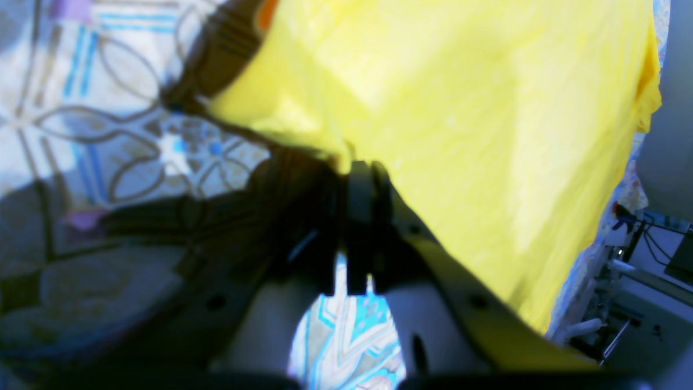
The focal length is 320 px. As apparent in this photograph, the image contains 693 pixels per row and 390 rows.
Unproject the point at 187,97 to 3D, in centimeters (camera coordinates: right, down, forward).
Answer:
(-3.9, -2.4, 7.8)

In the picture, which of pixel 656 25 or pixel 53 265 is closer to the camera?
pixel 53 265

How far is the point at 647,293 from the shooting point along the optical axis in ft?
4.101

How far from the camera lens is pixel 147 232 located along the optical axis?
3.15 inches

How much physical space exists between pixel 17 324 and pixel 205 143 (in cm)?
5.6

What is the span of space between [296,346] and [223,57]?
105 mm

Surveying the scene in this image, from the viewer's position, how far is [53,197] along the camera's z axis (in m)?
0.067

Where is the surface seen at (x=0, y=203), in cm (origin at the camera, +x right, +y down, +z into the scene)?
(-6.7, 0.2, 6.2)

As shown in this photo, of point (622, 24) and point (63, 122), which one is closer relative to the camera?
point (63, 122)

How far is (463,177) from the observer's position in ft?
0.605

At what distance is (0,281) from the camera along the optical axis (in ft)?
0.212

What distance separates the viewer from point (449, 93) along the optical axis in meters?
0.150

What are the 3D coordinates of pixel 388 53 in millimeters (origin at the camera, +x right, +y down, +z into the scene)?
(16, -53, 118)

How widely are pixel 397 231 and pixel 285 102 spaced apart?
0.148 ft

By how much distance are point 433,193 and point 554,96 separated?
0.153 metres

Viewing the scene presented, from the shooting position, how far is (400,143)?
13.8 cm

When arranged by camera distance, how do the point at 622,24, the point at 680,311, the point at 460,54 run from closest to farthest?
1. the point at 460,54
2. the point at 622,24
3. the point at 680,311

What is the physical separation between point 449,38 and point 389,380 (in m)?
0.189

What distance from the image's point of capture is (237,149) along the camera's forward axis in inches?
3.53

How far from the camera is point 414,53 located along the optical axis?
0.126 metres

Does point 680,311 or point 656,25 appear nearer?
point 656,25

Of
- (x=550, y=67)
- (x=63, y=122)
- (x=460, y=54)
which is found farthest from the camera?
(x=550, y=67)

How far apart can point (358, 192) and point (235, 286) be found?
44 mm
